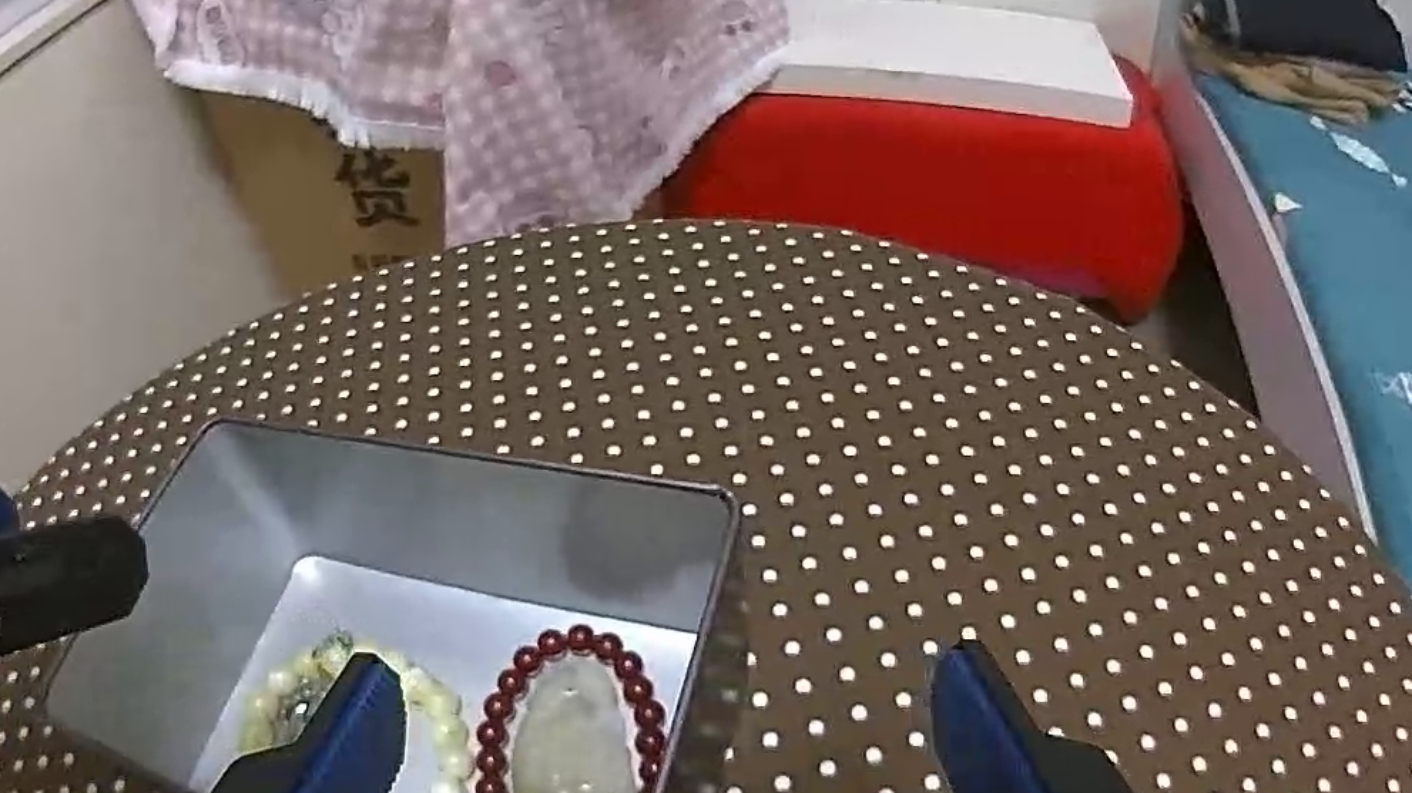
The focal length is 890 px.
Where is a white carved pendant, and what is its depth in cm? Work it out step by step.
Pixel: (567, 745)
Opposite edges: (511, 747), (627, 734)
Size in the image = √((627 − 511)² + (747 − 734)²) = 117 px
Physical size ≈ 3.0 cm
Distance = focal length × physical size ÷ size in the image = 890 × 3.0 ÷ 117 = 22.8 cm
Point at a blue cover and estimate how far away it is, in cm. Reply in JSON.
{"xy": [1405, 262], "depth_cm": 73.0}
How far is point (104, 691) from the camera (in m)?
0.18
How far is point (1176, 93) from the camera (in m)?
1.14
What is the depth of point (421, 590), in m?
0.26
